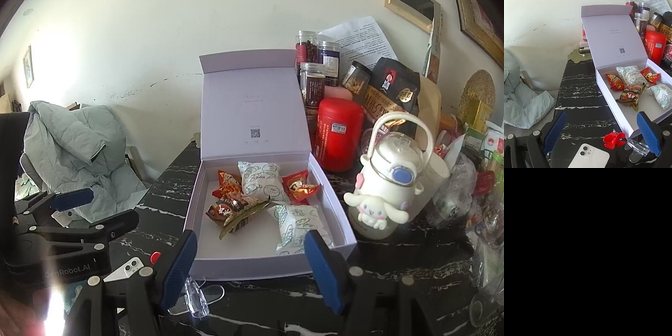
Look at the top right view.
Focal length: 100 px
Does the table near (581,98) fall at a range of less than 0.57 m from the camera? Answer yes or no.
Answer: Yes
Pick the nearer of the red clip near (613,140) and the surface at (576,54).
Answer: The red clip near (613,140)
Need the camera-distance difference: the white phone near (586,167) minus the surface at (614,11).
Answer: -0.172 m
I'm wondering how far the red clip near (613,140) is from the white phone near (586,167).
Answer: 0.088 m
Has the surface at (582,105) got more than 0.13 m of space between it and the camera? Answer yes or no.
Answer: Yes
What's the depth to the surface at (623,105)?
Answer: 0.278 m
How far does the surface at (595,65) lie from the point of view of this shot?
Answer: 0.326 m
